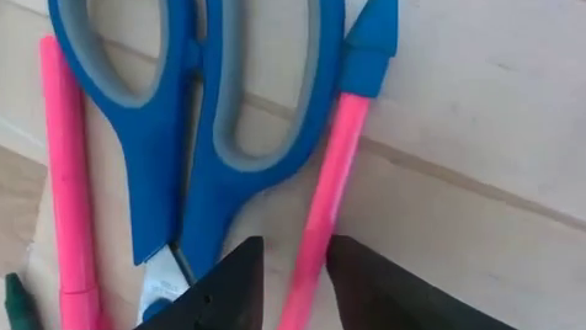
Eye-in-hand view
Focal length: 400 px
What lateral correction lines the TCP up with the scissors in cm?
3.4 cm left.

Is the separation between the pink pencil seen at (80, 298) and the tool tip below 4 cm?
Nope.

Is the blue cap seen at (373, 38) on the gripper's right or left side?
Right.

